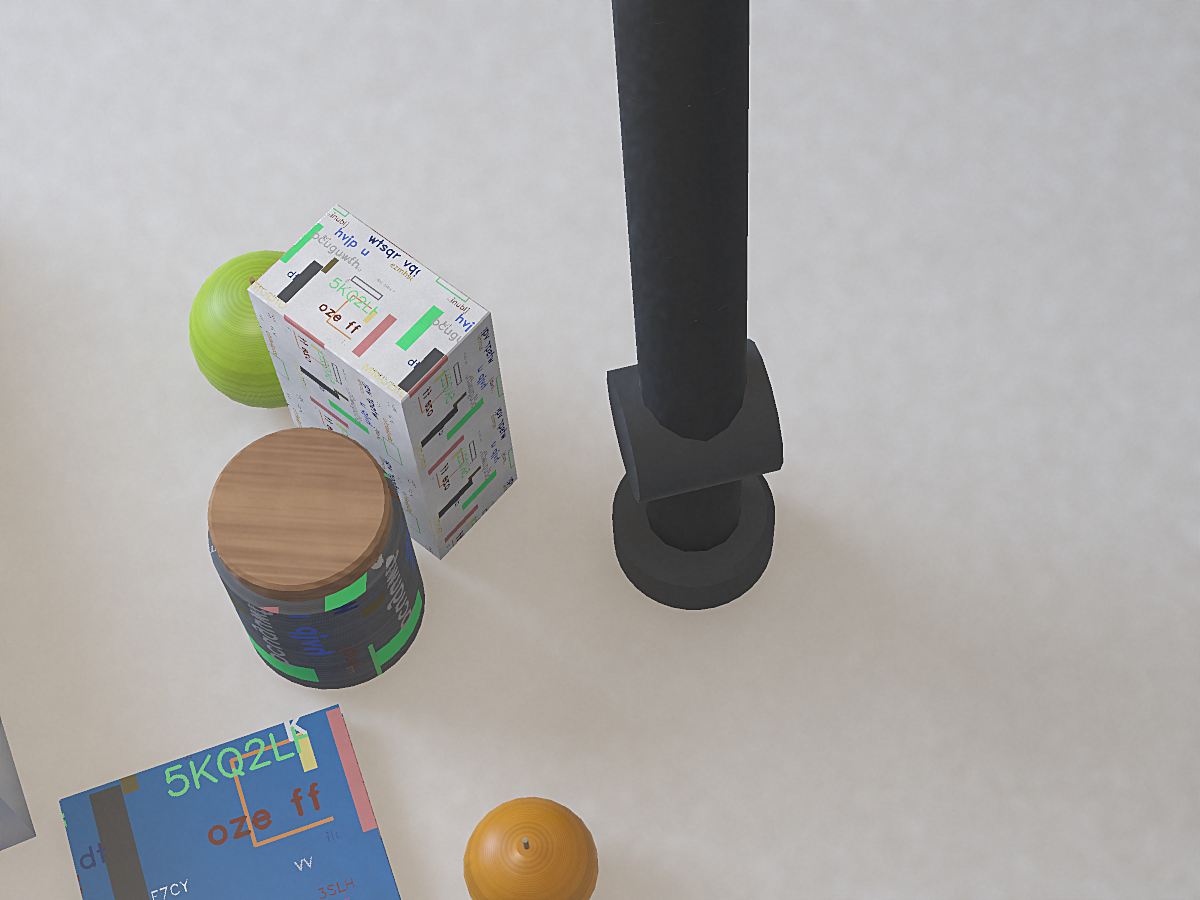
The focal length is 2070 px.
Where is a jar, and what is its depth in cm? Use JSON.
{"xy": [316, 557], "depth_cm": 89.2}
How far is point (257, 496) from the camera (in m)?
0.907
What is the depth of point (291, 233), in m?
1.109
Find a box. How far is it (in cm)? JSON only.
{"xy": [391, 370], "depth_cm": 88.2}
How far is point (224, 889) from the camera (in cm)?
92.8
